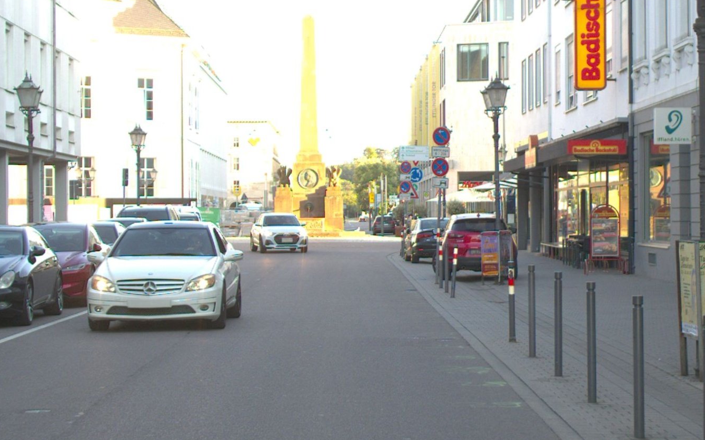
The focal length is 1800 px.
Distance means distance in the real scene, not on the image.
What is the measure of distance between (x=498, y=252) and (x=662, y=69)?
554cm

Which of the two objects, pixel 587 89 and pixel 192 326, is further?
pixel 587 89

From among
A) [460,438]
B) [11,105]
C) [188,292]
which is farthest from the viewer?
[11,105]

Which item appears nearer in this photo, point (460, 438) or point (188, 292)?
point (460, 438)

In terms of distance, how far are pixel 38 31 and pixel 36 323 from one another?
35029 millimetres

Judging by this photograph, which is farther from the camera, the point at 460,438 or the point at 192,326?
the point at 192,326

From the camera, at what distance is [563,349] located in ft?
65.7

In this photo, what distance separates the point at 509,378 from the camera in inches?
644

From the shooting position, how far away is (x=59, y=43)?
63.5m

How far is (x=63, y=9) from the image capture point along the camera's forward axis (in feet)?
208

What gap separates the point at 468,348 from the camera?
1981 cm

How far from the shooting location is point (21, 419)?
12.9 meters

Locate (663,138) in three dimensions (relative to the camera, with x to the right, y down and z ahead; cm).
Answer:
(723, -189, 4185)

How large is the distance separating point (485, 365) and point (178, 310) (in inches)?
245

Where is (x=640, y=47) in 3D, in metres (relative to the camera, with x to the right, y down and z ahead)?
(7.08, -4.23, 44.21)

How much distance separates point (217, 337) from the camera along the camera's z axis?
68.9ft

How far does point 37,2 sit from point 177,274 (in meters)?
37.1

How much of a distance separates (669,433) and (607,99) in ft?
125

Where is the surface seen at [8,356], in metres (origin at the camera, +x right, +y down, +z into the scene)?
(-3.58, 1.41, 18.83)

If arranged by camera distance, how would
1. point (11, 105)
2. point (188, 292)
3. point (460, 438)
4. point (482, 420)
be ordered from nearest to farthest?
point (460, 438) < point (482, 420) < point (188, 292) < point (11, 105)

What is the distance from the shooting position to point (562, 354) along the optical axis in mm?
19227

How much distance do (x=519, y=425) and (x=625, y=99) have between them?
1372 inches

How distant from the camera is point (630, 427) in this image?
1284cm
